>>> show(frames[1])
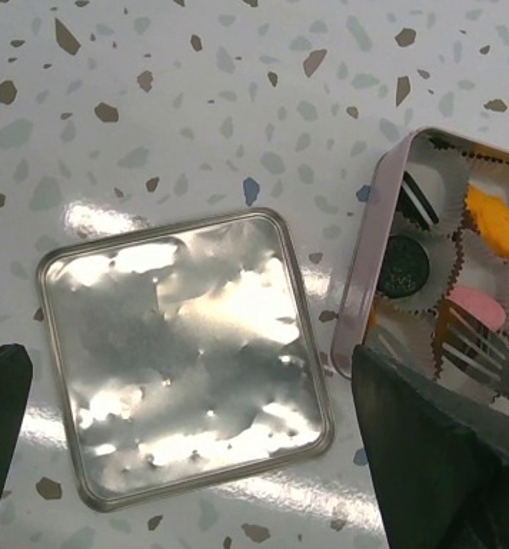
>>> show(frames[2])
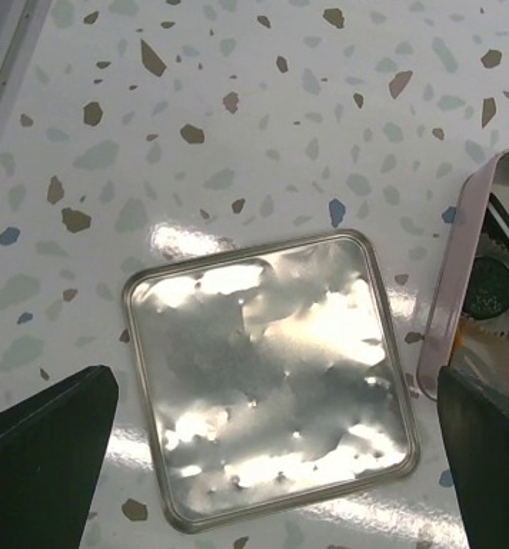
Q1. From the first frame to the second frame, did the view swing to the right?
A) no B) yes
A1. A

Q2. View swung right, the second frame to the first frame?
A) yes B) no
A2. A

